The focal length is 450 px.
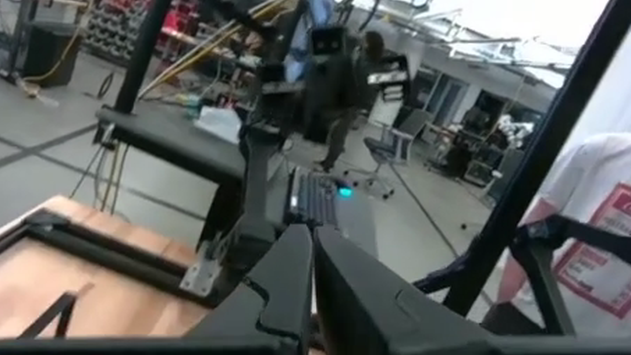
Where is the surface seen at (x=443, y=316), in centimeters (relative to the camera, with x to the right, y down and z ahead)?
(1.8, 2.0, 6.6)

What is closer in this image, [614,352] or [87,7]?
[614,352]

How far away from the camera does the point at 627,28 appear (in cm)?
64.6

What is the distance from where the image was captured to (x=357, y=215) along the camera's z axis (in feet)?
4.539

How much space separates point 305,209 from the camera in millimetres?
1161

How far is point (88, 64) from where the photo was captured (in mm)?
4760

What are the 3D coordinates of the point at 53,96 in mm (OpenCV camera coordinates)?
(-2479, -764, 4022)

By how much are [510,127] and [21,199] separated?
4681 mm

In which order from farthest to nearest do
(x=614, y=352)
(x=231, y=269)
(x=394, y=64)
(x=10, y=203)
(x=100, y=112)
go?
(x=10, y=203), (x=100, y=112), (x=231, y=269), (x=394, y=64), (x=614, y=352)

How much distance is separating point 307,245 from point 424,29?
5.369 metres

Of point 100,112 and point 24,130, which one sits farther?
point 24,130

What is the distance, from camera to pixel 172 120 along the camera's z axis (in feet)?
3.921

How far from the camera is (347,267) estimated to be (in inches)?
3.24

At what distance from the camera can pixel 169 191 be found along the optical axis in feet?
10.014

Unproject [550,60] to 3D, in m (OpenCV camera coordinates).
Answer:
(2.434, -1.221, 4.894)

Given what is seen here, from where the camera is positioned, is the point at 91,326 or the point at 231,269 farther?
the point at 231,269

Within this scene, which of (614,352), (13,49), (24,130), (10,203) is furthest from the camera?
(13,49)

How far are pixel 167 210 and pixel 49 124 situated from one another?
4.894ft

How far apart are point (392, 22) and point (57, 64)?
3.555 meters

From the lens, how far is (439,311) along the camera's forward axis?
0.067 meters

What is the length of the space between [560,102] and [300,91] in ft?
1.319

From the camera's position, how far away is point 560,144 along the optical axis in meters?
0.693

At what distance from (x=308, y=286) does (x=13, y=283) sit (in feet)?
2.376
